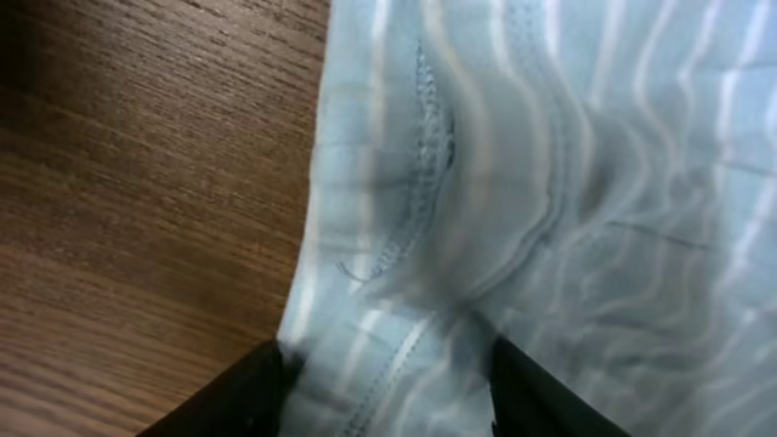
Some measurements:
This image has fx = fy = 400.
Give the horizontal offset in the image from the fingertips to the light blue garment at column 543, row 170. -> Close to 0.03 m right.
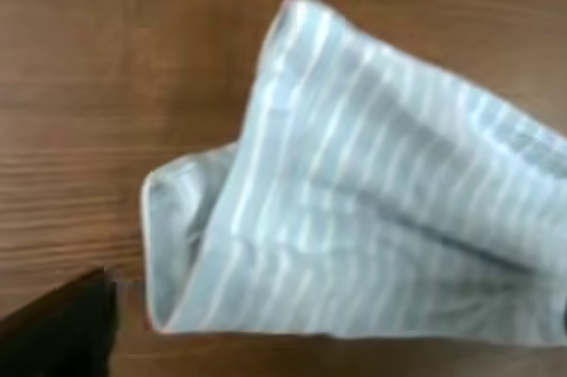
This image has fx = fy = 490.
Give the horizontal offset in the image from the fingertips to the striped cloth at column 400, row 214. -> Close to 0.02 m right.
